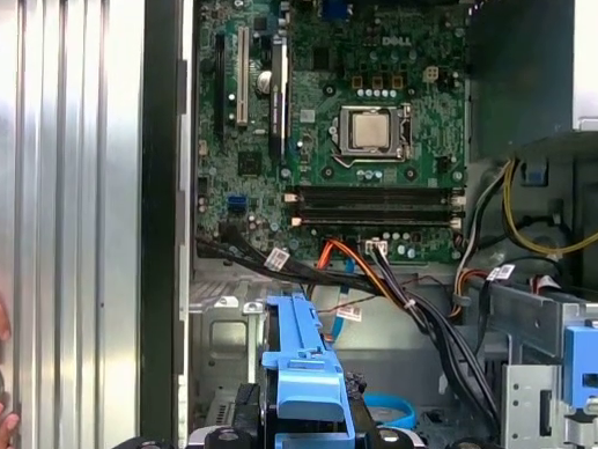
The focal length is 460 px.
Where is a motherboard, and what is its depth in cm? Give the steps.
Location: (332, 109)
Edge pixels: (198, 126), (464, 130)
Span in pixels = sqrt((464 - 198)^2 + (130 - 126)^2) = 266 px
True span: about 24.2 cm
Depth = focal length * true span / span in pixels = 460 * 24.2 / 266 = 41.8 cm
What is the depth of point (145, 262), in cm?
26.0
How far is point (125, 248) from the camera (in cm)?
43.8
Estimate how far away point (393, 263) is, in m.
0.41
